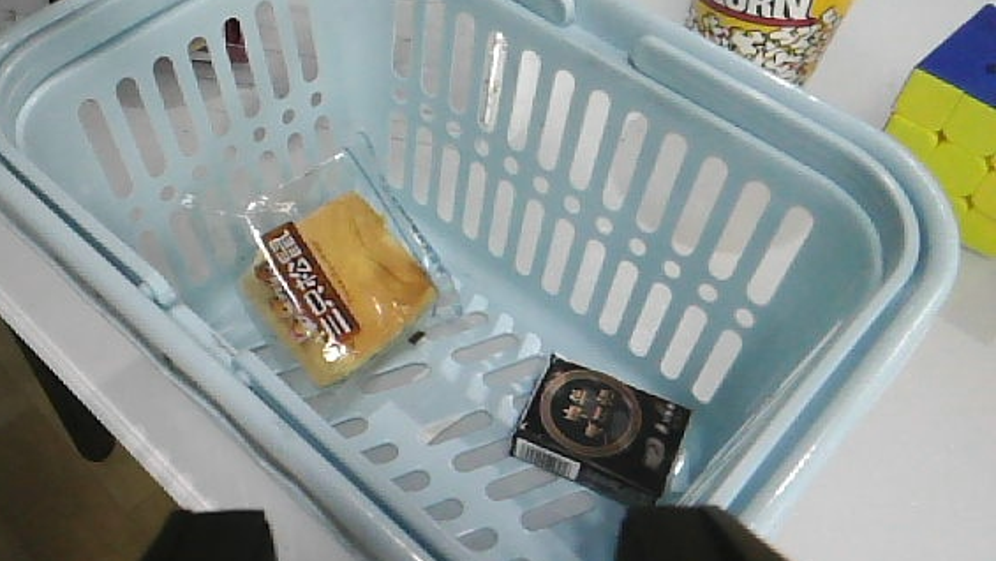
How wide does the bread at column 339, row 320 measure?
The bread at column 339, row 320 has a width of 80 millimetres.
Where along the depth axis is the cube at column 943, row 120, counting from the camera?
The camera depth at the cube at column 943, row 120 is 479 millimetres.
